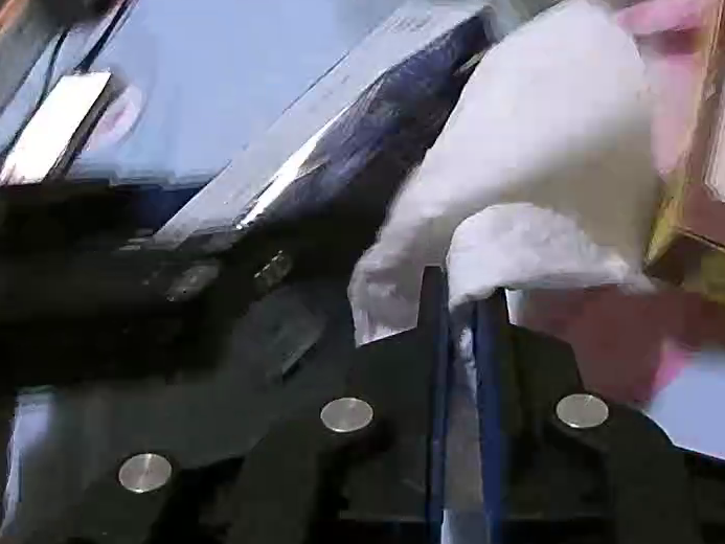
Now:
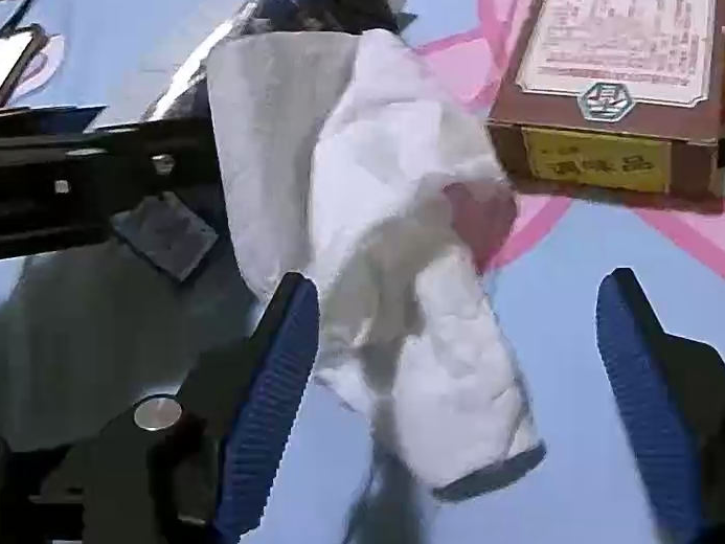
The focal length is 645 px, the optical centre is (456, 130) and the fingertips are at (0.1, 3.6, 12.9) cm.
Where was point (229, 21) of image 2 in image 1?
[349, 108]
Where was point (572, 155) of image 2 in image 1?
out of view
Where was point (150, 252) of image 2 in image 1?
[251, 350]
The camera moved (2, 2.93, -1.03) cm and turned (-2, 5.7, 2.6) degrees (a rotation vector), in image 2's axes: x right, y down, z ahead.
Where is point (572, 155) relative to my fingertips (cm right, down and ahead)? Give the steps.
Match in image 1: out of view, so can't triangulate
Depth by eye ≈ 16.4 cm
Right of the camera = (x − centre x) × depth / focal length = (572 − 456) × 16.4 / 645 = 2.9 cm
Down from the camera = (y − centre y) × depth / focal length = (155 − 130) × 16.4 / 645 = 0.6 cm
Offset = (right, down, depth) − fingertips = (2.9, 0.6, 16.4) − (0.1, 3.6, 12.9) = (2.8, -3.0, 3.5) cm
Between the fingers? no
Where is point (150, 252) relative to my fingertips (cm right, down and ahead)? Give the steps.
Match in image 1: (251, 350)
Lens distortion: too large to triangulate
Depth by eye ≈ 17.1 cm
Right of the camera ≈ -8.9 cm
Down from the camera ≈ 3.6 cm
Offset = (right, down, depth) − fingertips = (-8.9, 3.6, 17.1) − (0.1, 3.6, 12.9) = (-9.0, 0.0, 4.2) cm
Between the fingers? no
